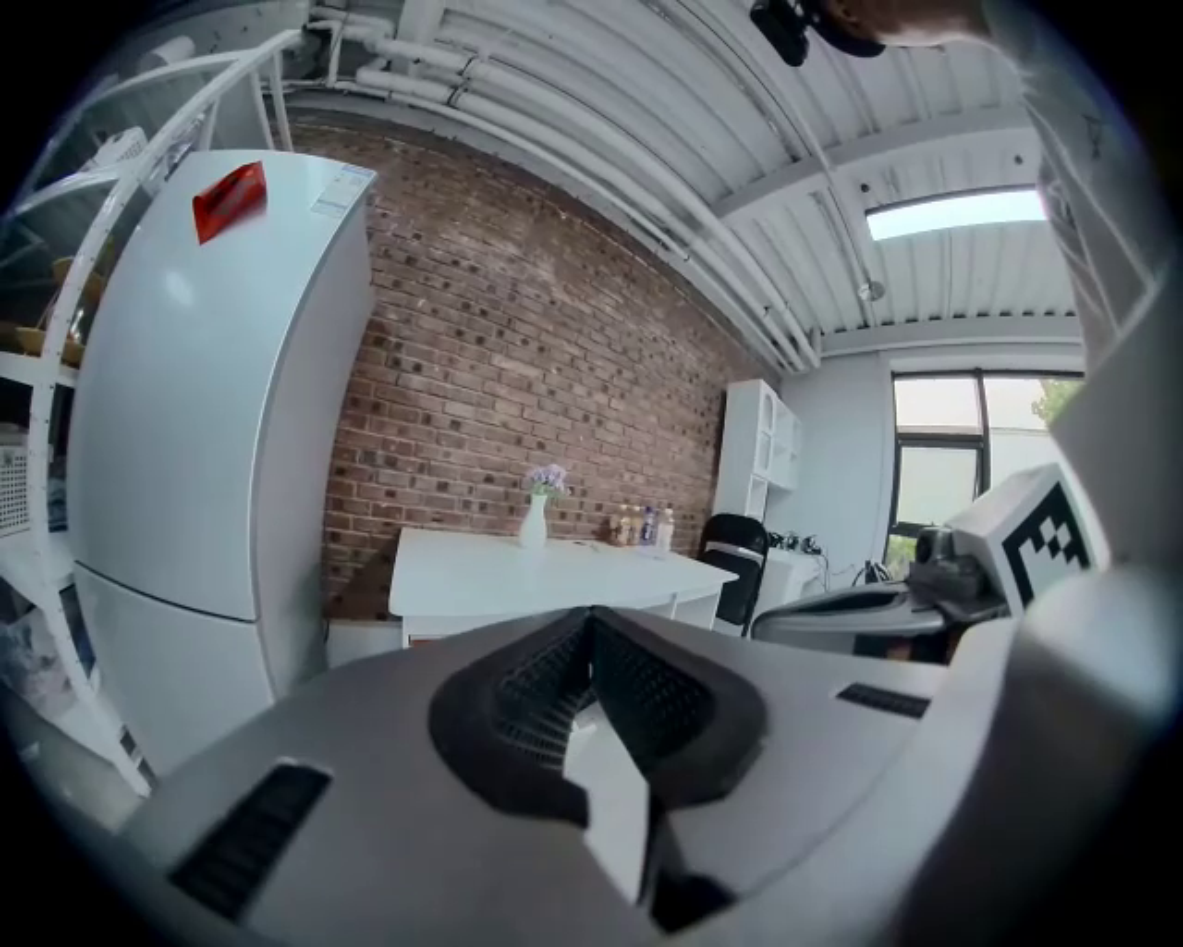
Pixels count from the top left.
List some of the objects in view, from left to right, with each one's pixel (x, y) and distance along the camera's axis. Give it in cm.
white flower vase: [533, 529]; 100.8 cm
purple flower: [544, 479]; 100.1 cm
small bottle: [666, 524]; 118.3 cm
black chair: [738, 598]; 147.7 cm
white cabinet: [760, 452]; 179.4 cm
white cabinet: [788, 578]; 138.4 cm

